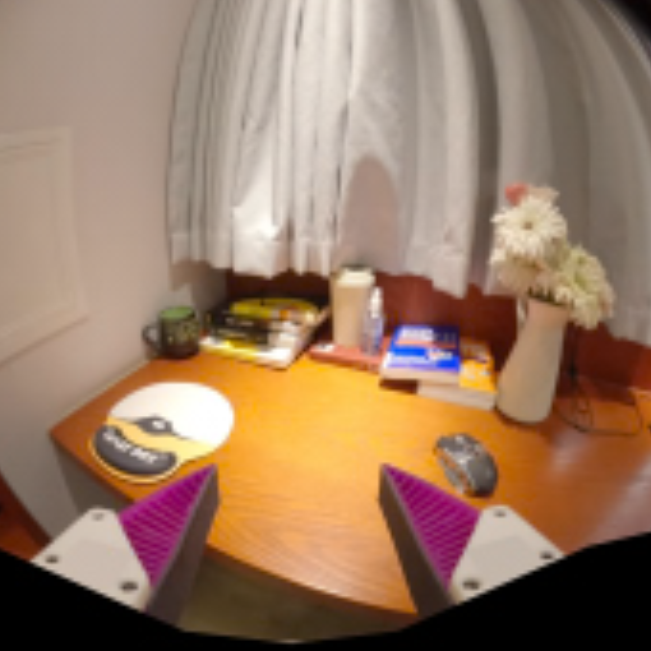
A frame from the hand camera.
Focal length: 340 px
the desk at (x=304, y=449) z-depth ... 46 cm
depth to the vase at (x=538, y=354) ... 48 cm
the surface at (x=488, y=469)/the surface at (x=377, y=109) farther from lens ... the surface at (x=377, y=109)
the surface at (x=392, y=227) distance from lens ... 63 cm
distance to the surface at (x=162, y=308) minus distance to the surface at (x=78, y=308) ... 22 cm
